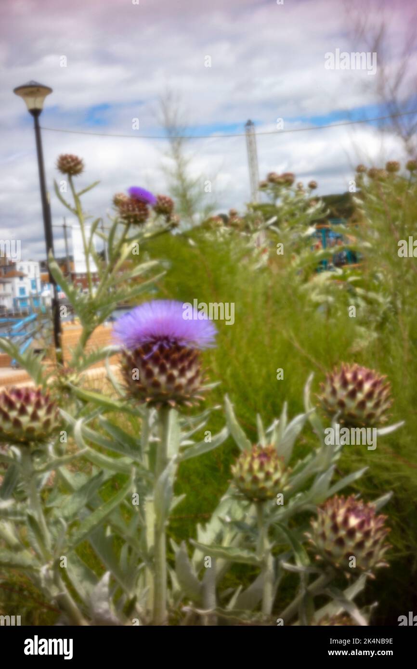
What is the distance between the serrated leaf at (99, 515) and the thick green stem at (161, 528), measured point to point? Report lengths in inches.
Roughly 2.8 inches.
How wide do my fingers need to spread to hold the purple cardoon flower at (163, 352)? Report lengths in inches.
Roughly 4.7 inches.
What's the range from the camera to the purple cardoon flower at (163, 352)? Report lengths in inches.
Roughly 41.9 inches.
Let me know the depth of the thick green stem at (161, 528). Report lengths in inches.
Roughly 42.9 inches.
